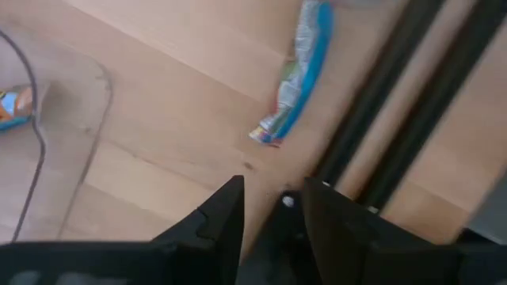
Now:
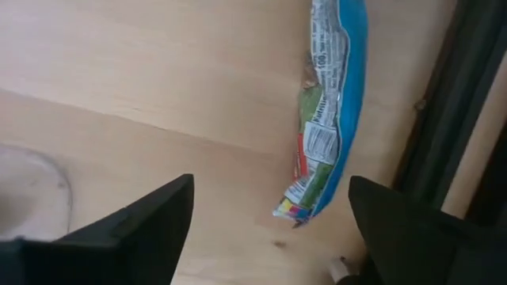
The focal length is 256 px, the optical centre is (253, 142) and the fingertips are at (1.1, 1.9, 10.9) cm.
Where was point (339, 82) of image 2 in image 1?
[308, 59]
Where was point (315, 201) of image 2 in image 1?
[276, 131]
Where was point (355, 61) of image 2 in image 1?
[320, 48]
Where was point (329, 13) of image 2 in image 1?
[312, 15]
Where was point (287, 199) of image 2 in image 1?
[260, 126]
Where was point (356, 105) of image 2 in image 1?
[314, 75]
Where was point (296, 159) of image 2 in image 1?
[271, 102]
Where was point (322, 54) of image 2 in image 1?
[302, 39]
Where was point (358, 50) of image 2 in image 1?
[323, 42]
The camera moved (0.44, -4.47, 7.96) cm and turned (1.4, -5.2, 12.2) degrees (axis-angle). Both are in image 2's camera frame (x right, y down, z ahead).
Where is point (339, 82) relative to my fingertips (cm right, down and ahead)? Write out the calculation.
Match in image 1: (308, 59)
Lens distortion: small
With the camera's turn undone = (308, 59) rotated by (-1.4, 5.2, -12.2) degrees = (314, 52)
Parallax in y = 52 − 82 = -30 px
Pixels from centre = 52 − 142 = -90 px
Depth = (focal length × move down − pixels from centre × move ahead) ÷ parallax = (256 × (-4.47) − (-90) × 7.96) ÷ (-30) = (-1144.32 − (-716.4)) ÷ (-30) = -427.92 ÷ (-30) = 14.3 cm
Right of the camera = (x − centre x) × depth ÷ focal length = (339 − 253) × 14.3 ÷ 256 = 4.8 cm
Down from the camera = (y − centre y) × depth ÷ focal length = (82 − 142) × 14.3 ÷ 256 = -3.4 cm
Offset = (right, down, depth) − fingertips = (4.8, -3.4, 14.3) − (1.1, 1.9, 10.9) = (3.7, -5.3, 3.4) cm
Between the fingers? no
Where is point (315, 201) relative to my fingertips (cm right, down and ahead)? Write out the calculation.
Match in image 1: (276, 131)
Lens distortion: small
With the camera's turn undone = (276, 131) rotated by (-1.4, 5.2, -12.2) degrees = (297, 130)
Parallax in y = 130 − 201 = -71 px
Pixels from centre = 130 − 142 = -12 px
Depth = (focal length × move down − pixels from centre × move ahead) ÷ parallax = (256 × (-4.47) − (-12) × 7.96) ÷ (-71) = (-1144.32 − (-95.52)) ÷ (-71) = -1048.8 ÷ (-71) = 14.8 cm
Right of the camera = (x − centre x) × depth ÷ focal length = (315 − 253) × 14.8 ÷ 256 = 3.6 cm
Down from the camera = (y − centre y) × depth ÷ focal length = (201 − 142) × 14.8 ÷ 256 = 3.4 cm
Offset = (right, down, depth) − fingertips = (3.6, 3.4, 14.8) − (1.1, 1.9, 10.9) = (2.5, 1.5, 3.9) cm
Between the fingers? no
